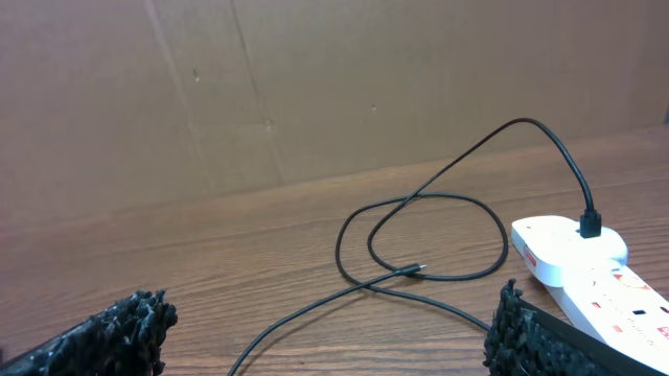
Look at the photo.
- I need the approach-axis distance from the fingertips to the black plug located at (591,218). In cm, please.
- 16.6 centimetres
- I need to line up with the black plug located at (591,218). How far sideways in cm?
- 20.9 centimetres right
